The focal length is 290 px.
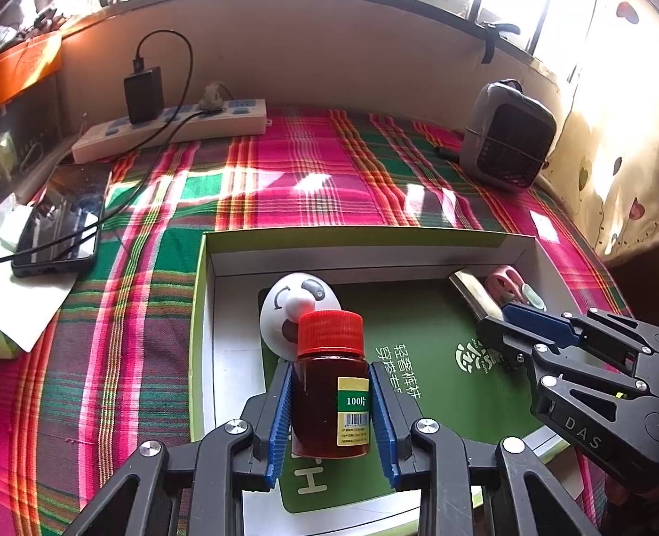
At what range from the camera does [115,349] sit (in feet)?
0.402

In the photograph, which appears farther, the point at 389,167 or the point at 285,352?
the point at 389,167

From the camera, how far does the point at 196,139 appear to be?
286 millimetres

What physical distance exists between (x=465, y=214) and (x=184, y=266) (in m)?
0.249

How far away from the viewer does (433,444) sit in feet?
0.210

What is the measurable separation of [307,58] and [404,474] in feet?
1.534

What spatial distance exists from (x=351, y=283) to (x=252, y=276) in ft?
0.194

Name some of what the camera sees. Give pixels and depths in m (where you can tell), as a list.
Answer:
- white panda-face toy (282, 310): 0.130 m
- brown pill bottle (329, 390): 0.094 m
- power strip (173, 126): 0.268 m
- open green-lined box (210, 334)
- phone (64, 216)

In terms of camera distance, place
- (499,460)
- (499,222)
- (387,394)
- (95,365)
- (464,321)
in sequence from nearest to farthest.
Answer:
1. (499,460)
2. (387,394)
3. (95,365)
4. (464,321)
5. (499,222)

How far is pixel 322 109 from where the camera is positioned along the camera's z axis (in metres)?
0.399

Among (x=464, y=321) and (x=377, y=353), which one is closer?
(x=377, y=353)

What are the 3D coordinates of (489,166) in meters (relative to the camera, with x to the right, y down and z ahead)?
(0.195, -0.129, 0.302)

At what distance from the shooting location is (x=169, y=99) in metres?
0.341

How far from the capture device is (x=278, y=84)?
371 mm

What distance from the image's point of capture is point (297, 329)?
12.7 cm

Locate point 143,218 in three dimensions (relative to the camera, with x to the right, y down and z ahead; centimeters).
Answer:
(-14.5, -4.2, 19.1)

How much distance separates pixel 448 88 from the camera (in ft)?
1.292

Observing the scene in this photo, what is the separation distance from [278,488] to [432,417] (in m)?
0.083
